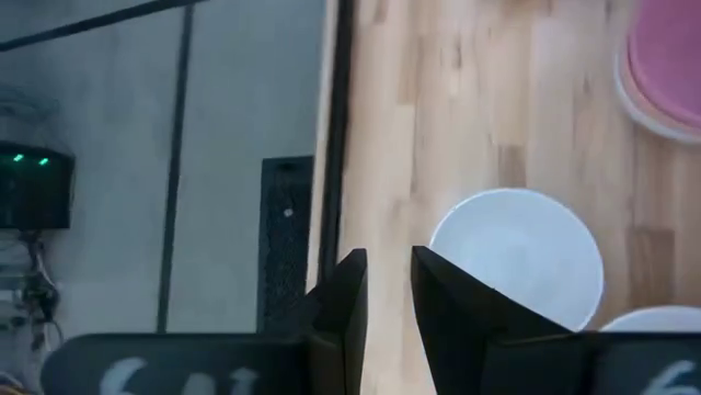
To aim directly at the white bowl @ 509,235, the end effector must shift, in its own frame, down.
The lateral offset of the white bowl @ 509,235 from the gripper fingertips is 6.1 in to the right.
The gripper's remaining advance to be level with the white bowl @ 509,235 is 9.7 in.
